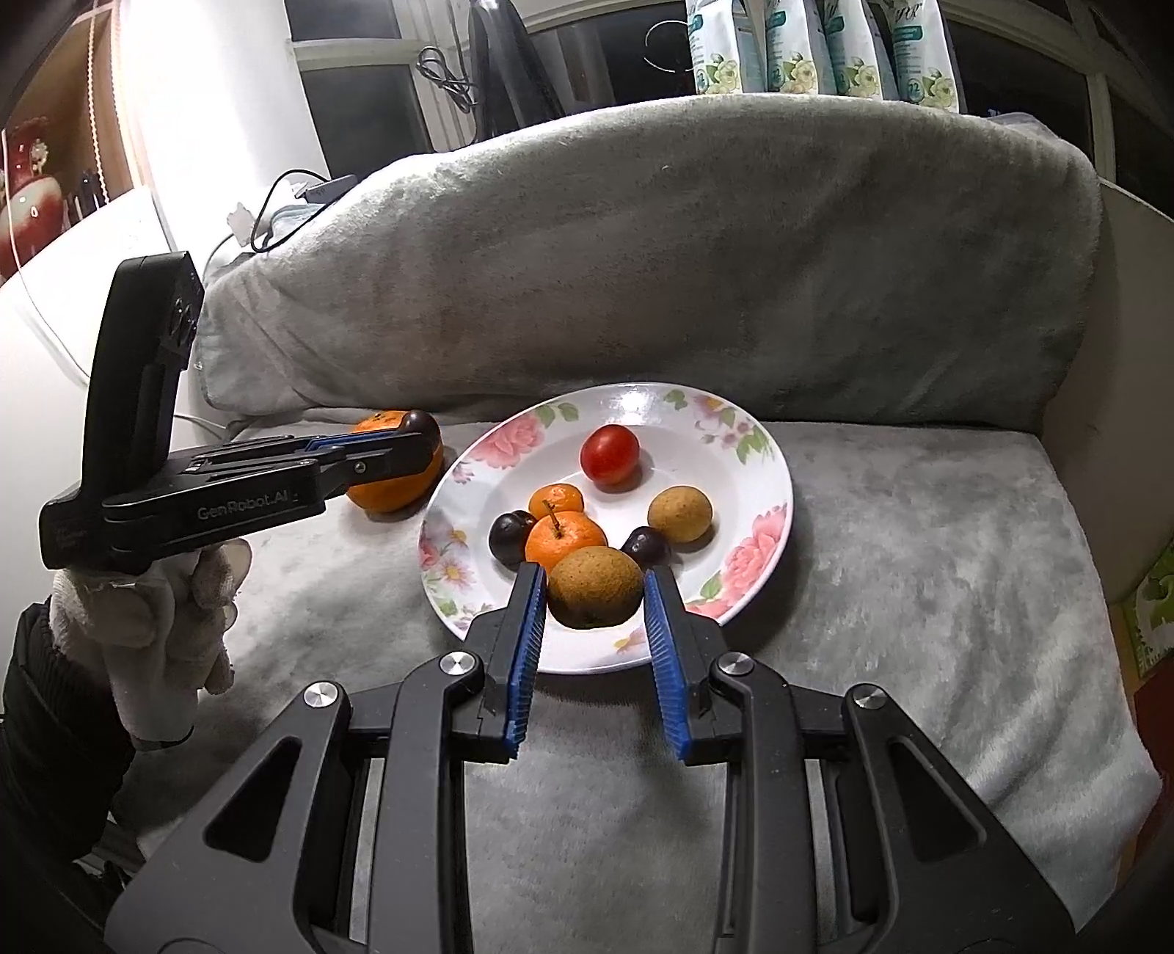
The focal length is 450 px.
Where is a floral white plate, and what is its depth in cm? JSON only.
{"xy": [703, 442], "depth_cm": 23.6}
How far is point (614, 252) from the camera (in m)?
0.224
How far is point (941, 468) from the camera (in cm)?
19.7
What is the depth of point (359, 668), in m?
0.191
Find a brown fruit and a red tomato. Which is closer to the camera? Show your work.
Brown fruit: at (593, 588), depth ≈ 11.5 cm
Red tomato: at (609, 455), depth ≈ 23.5 cm
Compare the depths: 11.5 < 23.5
Closer: brown fruit
